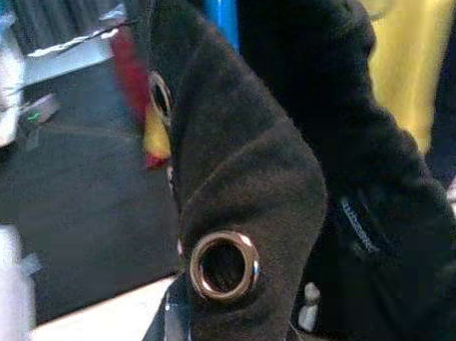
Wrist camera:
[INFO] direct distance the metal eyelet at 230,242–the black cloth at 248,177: 0.011 metres.
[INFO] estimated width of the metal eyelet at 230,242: 0.012 metres.
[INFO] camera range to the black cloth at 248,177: 0.068 metres.
